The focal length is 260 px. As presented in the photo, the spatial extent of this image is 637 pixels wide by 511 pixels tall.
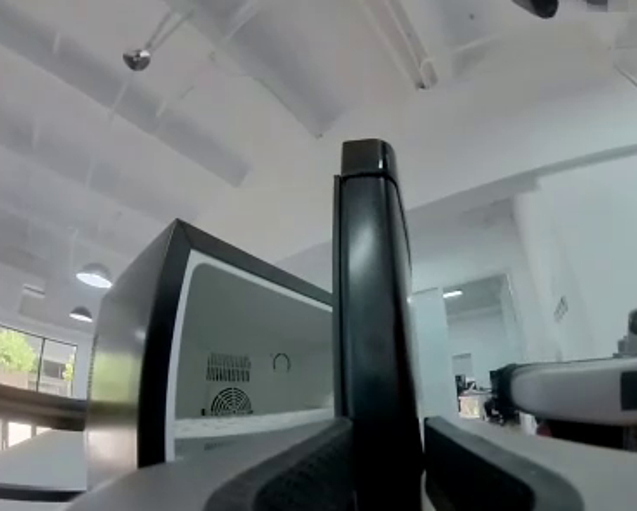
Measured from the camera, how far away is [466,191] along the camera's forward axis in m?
1.481

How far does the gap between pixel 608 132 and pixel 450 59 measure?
1.382 m

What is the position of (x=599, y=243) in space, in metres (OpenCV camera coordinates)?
(1.418, -0.125, 0.865)

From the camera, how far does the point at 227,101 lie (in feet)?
9.243

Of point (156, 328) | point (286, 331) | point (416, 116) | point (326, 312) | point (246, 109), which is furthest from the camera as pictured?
point (246, 109)

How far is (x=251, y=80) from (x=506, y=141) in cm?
225.0

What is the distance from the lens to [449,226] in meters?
3.584

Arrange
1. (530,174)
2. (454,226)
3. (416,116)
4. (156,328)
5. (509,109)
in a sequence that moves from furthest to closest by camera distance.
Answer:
(454,226) > (416,116) > (509,109) > (530,174) > (156,328)

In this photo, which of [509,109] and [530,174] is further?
[509,109]

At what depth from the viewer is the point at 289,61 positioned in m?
2.320

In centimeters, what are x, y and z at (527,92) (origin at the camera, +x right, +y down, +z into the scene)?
(144.9, -131.2, 143.1)

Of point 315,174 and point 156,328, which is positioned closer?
point 156,328

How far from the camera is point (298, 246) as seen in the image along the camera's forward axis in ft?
7.683

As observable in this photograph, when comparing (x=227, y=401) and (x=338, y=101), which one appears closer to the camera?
(x=227, y=401)

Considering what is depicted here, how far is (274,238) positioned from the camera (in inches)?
104.56

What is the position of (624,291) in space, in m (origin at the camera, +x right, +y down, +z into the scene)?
(1.434, 0.119, 0.705)

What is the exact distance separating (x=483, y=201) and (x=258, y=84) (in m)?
2.261

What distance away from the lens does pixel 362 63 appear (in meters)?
2.237

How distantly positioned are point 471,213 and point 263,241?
281.4 centimetres

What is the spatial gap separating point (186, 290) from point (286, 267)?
237.0 cm

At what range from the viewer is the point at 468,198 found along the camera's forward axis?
1.532 meters

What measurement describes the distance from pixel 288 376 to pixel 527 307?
320.5 centimetres

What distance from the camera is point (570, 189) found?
106.0cm
